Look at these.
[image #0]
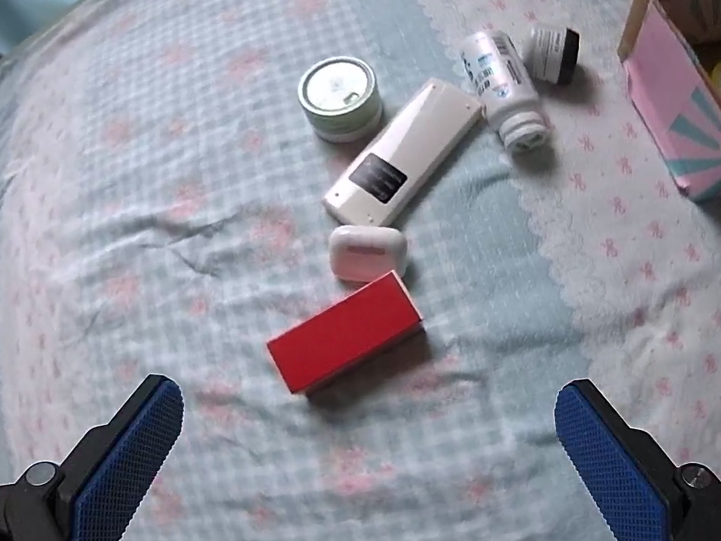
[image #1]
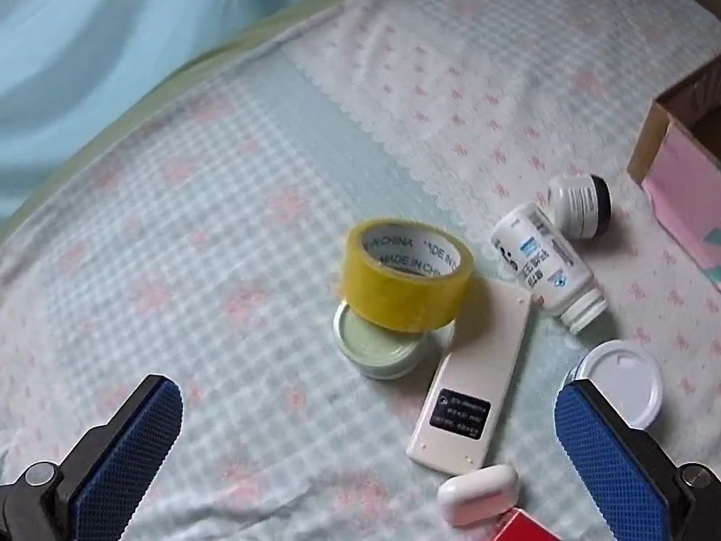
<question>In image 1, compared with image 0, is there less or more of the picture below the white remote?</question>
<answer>less</answer>
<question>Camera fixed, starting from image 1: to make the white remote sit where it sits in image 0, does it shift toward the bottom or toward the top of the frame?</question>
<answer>toward the top</answer>
